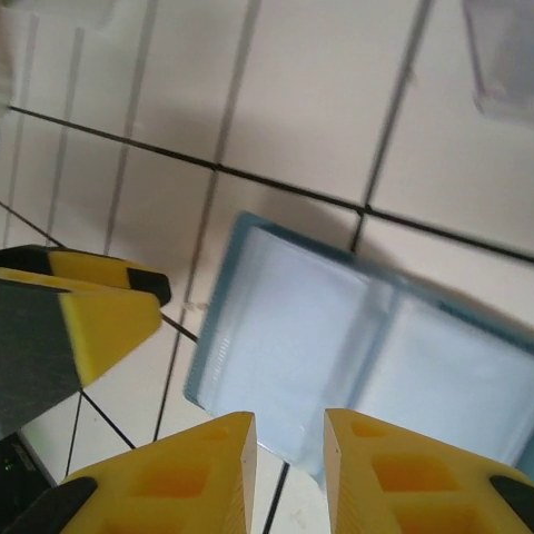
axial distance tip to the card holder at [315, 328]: 3.3 in.
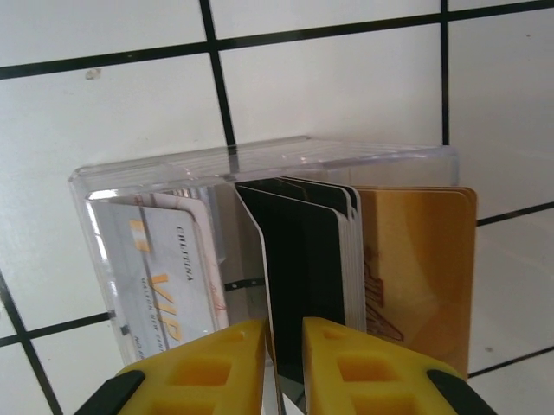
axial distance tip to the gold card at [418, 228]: 0.7 in.
